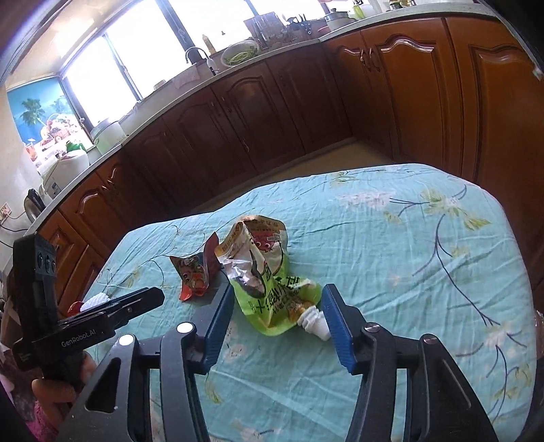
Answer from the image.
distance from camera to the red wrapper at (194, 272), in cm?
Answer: 21.2 centimeters
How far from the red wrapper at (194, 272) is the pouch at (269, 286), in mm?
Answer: 97 millimeters
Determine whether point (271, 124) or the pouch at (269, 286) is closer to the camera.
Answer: The pouch at (269, 286)
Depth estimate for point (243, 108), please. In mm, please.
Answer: 1039 millimeters
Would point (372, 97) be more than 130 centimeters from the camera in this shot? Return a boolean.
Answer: False
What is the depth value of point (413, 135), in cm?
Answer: 63.5 centimeters
